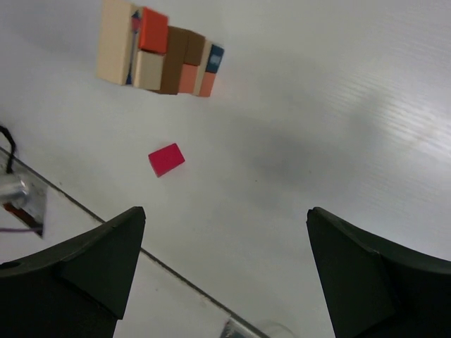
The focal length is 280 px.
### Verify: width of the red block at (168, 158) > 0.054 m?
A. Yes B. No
B

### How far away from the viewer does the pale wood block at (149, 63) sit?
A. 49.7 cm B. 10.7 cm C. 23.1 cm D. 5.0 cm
C

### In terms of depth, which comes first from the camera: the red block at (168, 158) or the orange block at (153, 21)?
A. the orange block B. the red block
A

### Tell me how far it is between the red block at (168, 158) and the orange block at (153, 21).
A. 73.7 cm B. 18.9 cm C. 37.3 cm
B

